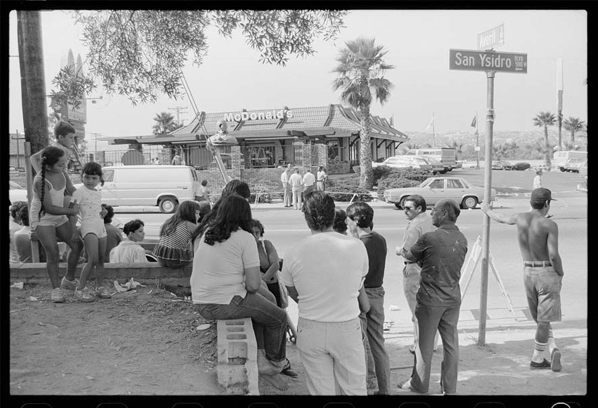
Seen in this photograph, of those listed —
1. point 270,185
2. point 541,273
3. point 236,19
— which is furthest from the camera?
point 270,185

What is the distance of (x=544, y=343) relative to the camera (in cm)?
464

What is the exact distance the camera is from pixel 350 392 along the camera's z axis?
3.26 meters

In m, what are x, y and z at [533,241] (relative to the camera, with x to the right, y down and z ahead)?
(1.99, 0.32, 4.52)

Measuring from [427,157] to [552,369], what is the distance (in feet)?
21.4

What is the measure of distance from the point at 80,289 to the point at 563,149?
4430 mm

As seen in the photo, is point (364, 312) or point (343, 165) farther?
point (343, 165)

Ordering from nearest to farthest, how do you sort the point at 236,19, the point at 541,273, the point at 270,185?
the point at 236,19, the point at 541,273, the point at 270,185

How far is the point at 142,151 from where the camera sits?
5.62 meters

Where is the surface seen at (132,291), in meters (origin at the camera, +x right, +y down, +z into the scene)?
(-1.76, 0.93, 5.62)

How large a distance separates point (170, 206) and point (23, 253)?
2325 mm

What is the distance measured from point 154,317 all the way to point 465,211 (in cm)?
878

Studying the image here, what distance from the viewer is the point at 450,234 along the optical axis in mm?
4086

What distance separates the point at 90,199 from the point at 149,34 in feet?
5.20

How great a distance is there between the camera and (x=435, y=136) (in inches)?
172

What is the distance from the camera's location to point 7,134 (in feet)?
8.29

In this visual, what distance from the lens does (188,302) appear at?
5520 mm

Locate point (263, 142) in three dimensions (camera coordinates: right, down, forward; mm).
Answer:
(-353, -612, 5297)

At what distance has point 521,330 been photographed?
5844 millimetres

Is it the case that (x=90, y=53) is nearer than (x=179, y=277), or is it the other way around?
(x=90, y=53)

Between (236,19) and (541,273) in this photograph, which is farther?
(541,273)

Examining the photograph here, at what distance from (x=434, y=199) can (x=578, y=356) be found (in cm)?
342

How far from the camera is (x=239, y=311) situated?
12.7 ft
